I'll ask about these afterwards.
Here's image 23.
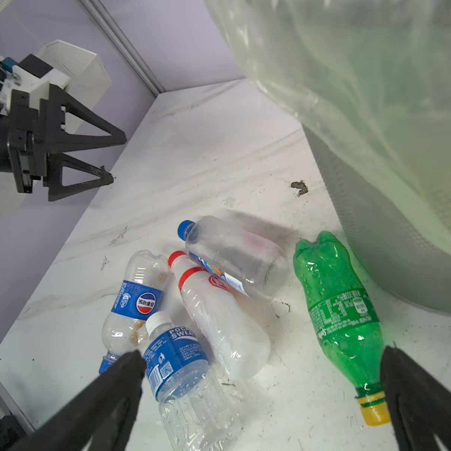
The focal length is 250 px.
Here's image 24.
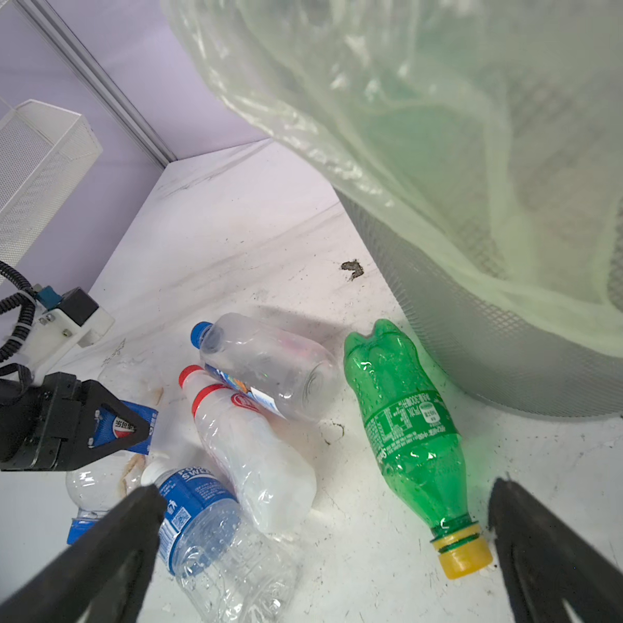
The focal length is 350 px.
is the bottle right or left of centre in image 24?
right
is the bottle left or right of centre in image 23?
right
